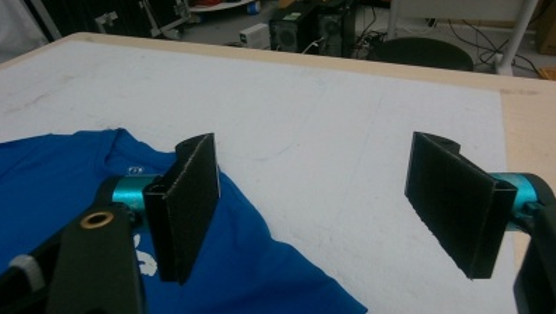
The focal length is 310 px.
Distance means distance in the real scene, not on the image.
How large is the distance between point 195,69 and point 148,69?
0.086m

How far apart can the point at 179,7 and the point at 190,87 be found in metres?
2.181

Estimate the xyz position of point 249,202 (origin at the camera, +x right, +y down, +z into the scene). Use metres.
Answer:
(-0.024, 0.038, 0.256)

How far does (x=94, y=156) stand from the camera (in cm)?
33.0

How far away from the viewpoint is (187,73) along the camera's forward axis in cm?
47.0

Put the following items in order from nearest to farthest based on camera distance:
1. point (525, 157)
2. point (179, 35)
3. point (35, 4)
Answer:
point (525, 157), point (35, 4), point (179, 35)

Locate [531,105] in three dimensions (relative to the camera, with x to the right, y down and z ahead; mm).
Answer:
(274, -56, 324)

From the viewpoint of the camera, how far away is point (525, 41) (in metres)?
1.784

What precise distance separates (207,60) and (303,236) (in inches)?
14.46

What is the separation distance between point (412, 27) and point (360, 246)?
7.624 ft

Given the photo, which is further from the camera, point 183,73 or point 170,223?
point 183,73

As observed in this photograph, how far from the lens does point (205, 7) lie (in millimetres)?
2435

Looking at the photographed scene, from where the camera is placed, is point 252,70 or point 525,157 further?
point 252,70

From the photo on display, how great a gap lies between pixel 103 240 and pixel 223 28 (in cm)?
265.3

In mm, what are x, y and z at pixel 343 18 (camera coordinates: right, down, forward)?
(351, -745, 1627)

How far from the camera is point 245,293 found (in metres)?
0.197

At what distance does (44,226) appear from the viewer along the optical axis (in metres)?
0.268

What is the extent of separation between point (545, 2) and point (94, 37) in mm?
2276

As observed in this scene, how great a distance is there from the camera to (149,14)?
75.20 inches

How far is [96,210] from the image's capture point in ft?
0.224

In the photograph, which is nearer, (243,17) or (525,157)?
(525,157)

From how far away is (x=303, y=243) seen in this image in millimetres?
231

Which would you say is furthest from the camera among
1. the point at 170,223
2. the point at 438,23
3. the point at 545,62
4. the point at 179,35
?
the point at 179,35
